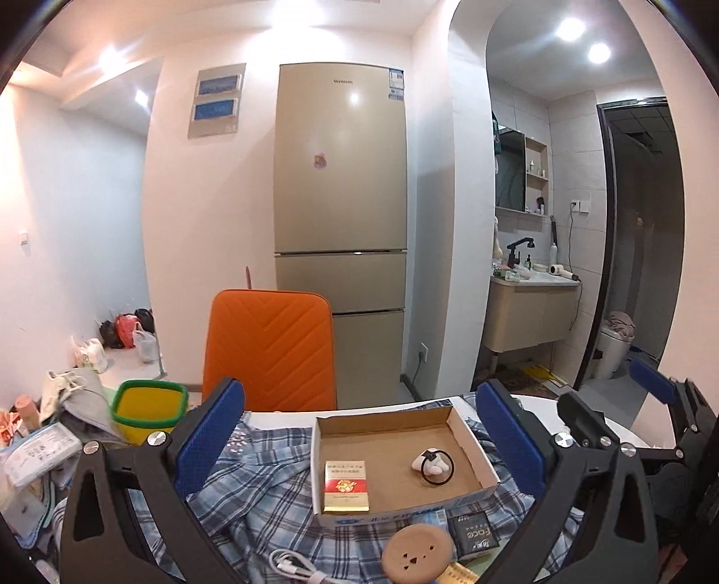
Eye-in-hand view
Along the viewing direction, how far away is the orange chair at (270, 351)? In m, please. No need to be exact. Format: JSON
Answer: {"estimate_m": 0.66}
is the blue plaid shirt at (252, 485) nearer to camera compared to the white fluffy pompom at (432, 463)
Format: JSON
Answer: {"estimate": true}
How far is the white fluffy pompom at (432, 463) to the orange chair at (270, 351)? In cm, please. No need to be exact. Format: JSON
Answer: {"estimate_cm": 47}
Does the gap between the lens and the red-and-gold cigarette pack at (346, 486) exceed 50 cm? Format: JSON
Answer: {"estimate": false}
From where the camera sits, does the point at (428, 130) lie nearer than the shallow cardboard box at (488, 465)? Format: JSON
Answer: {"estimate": false}
